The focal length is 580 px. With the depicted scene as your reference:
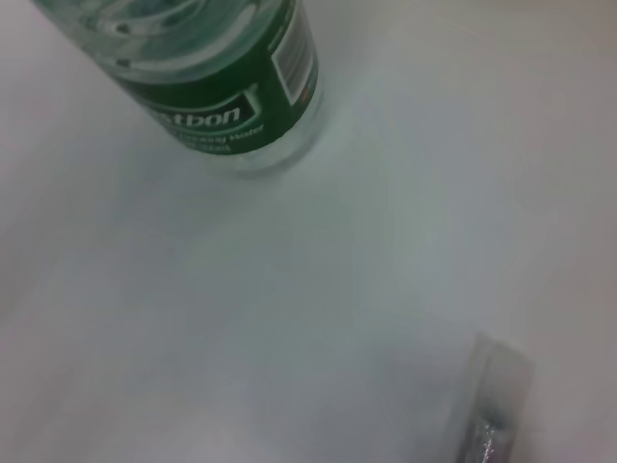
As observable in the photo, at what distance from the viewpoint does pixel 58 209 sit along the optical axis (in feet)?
0.74

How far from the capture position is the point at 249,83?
0.15 meters

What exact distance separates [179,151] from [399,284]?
3.82 inches

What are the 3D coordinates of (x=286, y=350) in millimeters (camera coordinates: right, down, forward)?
(-10, 41, 203)

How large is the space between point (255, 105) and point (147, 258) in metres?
0.08

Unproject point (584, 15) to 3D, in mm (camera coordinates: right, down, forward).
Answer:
(98, -79, 215)

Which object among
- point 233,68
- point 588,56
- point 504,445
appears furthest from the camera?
point 588,56

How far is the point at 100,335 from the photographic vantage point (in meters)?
0.21

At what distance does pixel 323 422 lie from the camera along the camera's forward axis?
0.642 feet

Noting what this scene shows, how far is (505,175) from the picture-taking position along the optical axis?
20.6cm

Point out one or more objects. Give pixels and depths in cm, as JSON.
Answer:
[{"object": "bottle", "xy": [227, 92], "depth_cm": 15.1}, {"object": "knife", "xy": [496, 410], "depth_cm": 18.8}]

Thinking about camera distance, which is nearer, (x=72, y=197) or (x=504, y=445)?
(x=504, y=445)

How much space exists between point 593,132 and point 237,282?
0.445ft

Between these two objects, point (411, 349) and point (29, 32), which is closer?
point (411, 349)

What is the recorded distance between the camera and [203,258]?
0.21m

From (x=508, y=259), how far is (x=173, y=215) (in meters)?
0.12

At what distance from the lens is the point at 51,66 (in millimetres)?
240

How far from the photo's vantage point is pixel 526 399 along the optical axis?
19.0 centimetres
